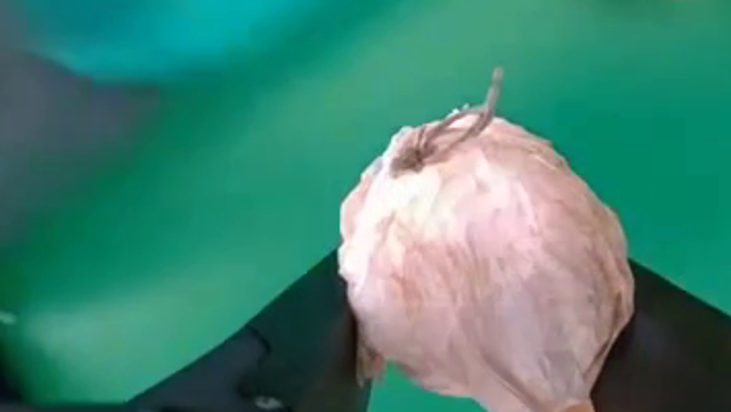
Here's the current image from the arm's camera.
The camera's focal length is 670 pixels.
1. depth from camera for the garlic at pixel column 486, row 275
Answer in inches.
The garlic at pixel column 486, row 275 sits about 3.2 in away.
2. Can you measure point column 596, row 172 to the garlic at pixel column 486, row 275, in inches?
6.2 in
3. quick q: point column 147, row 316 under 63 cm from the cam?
yes
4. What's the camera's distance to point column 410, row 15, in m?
Looks like 0.238 m.
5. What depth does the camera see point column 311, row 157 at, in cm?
Point column 311, row 157 sits about 26.2 cm away.
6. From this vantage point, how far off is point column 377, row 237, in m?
Maybe 0.087 m.
